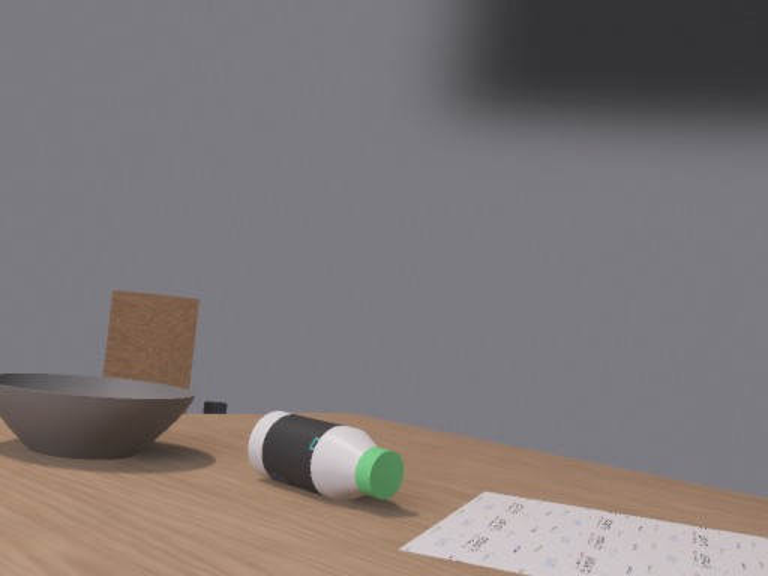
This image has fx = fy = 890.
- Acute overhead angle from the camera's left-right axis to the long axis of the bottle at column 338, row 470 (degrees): 45
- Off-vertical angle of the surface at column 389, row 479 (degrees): 0
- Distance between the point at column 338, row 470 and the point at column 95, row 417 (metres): 0.171
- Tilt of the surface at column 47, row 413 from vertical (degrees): 35
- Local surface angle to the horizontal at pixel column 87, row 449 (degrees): 45
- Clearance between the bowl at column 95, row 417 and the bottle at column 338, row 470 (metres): 0.061
